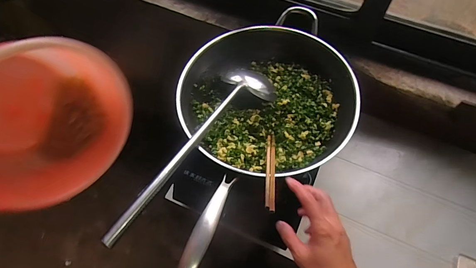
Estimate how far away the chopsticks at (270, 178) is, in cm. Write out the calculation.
Endpoints: (270, 135), (269, 211)
Real size ~ 13.1 cm
Size in the image = sqrt((270 - 269)**2 + (211 - 135)**2) = 76 px
Focal length ~ 310 px
Distance = focal length * real size / size in the image = 310 * 13.1 / 76 = 53.4 cm
